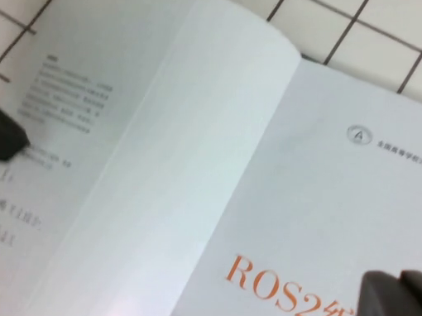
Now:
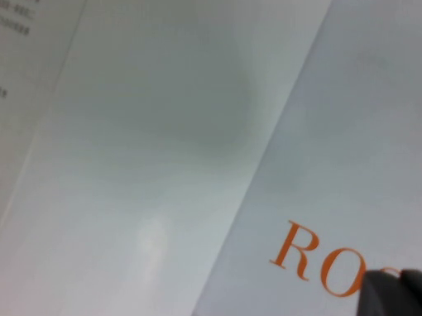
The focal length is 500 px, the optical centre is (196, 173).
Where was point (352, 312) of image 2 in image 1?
[271, 308]
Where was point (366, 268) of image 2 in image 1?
[281, 282]
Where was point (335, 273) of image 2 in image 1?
[261, 285]
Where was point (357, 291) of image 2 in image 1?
[273, 296]
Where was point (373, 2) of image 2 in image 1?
[286, 134]
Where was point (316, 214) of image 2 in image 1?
[252, 250]
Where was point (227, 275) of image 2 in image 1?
[196, 286]
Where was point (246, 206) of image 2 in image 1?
[211, 243]
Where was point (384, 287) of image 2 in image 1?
on the gripper
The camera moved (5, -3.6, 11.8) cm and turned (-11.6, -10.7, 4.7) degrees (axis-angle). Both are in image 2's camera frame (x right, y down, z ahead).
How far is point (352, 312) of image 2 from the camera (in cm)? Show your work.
In image 1: (271, 308)
Lens distortion: small
With the camera's turn undone = (271, 308) rotated by (11.6, 10.7, -4.7) degrees = (373, 197)
Disparity in y = 197 - 312 = -115 px
Pixels from centre = 197 - 173 = 24 px
Depth = (focal length · move down - pixels from centre · move ahead) / disparity = (500 · (-3.6) - 24 · 11.8) / (-115) = (-1800 - 283.2) / (-115) = -2083.2 / (-115) = 18.1 cm
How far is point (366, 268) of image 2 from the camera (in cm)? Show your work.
In image 1: (281, 282)
Lens distortion: small
With the camera's turn undone = (281, 282) rotated by (11.6, 10.7, -4.7) degrees = (383, 170)
Disparity in y = 170 - 268 = -98 px
Pixels from centre = 170 - 173 = -3 px
Depth = (focal length · move down - pixels from centre · move ahead) / disparity = (500 · (-3.6) - (-3) · 11.8) / (-98) = (-1800 - (-35.4)) / (-98) = -1764.6 / (-98) = 18.0 cm
